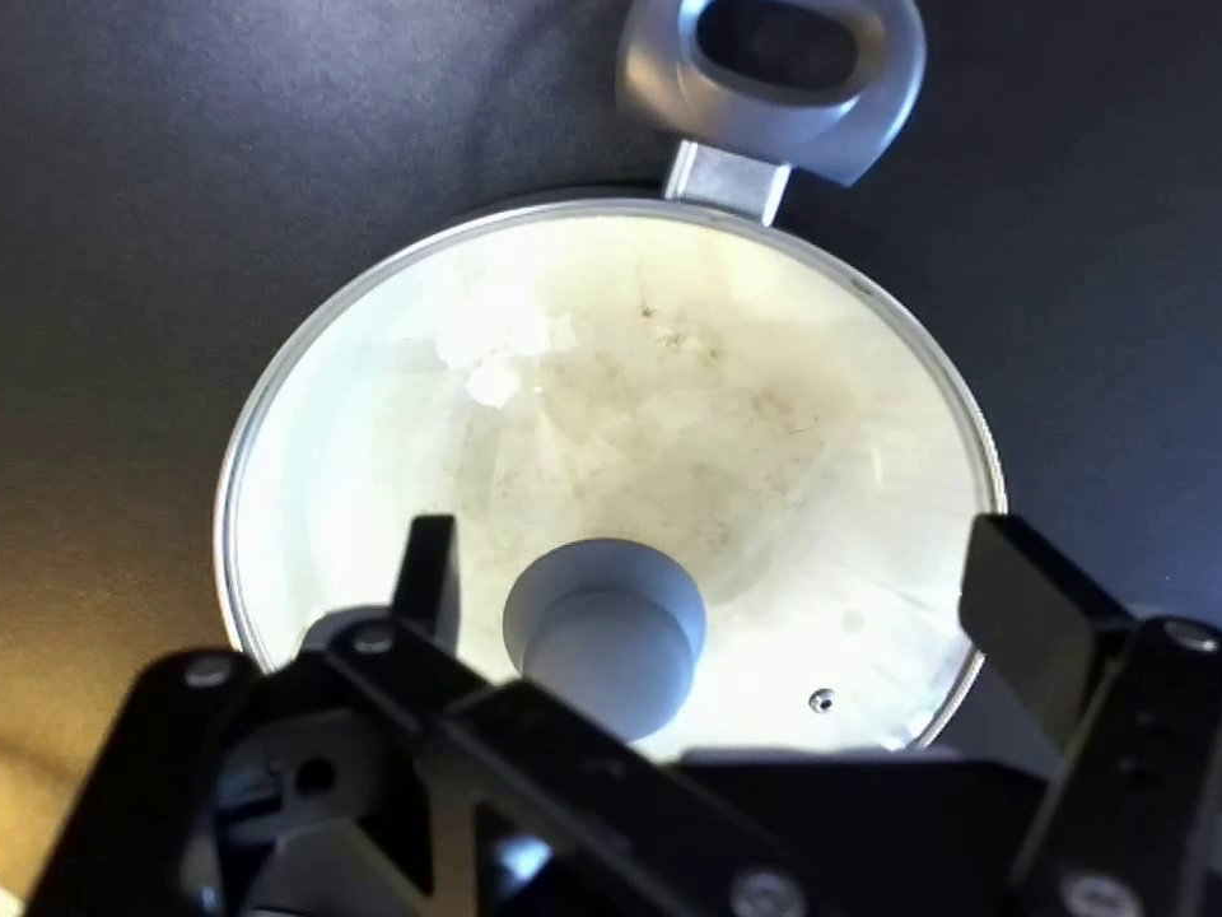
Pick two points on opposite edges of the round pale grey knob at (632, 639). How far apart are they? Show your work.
Physical size ≈ 6.3 cm
Edge pixels: (524, 571), (692, 677)
Size in the image = √((692 − 524)² + (677 − 571)²) = 199 px
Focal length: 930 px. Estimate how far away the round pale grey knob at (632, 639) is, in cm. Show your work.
Depth = focal length × physical size / size in the image = 930 × 6.3 / 199 = 29.4 cm
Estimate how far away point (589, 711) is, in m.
0.27
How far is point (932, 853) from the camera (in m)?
0.08
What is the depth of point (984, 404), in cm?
36.7
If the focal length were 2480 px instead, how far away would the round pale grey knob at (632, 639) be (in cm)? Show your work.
Depth = focal length × physical size / size in the image = 2480 × 6.3 / 199 = 78.5 cm
